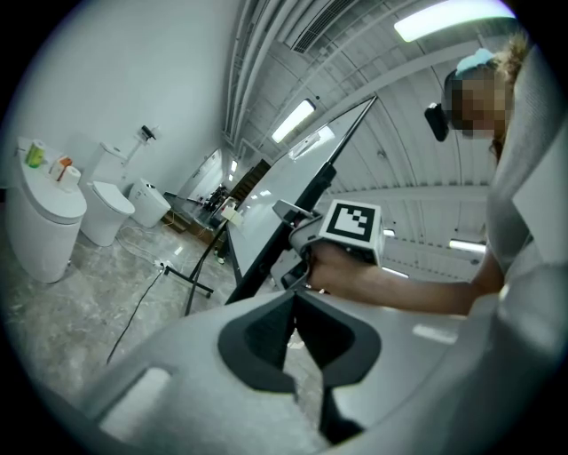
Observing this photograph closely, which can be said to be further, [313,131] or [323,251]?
[313,131]

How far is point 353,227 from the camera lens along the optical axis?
0.470ft

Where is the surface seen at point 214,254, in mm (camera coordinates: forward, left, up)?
(2527, 1541, -592)

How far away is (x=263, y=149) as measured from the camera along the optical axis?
10.672ft

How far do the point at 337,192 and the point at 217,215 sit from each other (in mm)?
3359

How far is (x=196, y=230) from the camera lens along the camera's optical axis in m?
2.614

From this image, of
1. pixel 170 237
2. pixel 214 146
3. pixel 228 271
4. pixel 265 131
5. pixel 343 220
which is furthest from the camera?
pixel 214 146

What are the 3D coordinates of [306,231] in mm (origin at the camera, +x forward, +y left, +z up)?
(173, -23, -7)

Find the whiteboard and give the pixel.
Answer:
(293, 173)

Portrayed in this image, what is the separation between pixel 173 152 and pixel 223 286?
2.356 metres

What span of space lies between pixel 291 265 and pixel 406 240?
4.017 meters

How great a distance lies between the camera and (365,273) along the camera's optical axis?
0.133 metres

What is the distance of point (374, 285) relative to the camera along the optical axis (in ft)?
0.398

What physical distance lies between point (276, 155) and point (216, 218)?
7.960ft

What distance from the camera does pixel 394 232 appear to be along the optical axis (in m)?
2.457

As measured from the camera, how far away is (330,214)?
6.44 inches

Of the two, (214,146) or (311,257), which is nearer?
(311,257)

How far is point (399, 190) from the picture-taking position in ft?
5.920
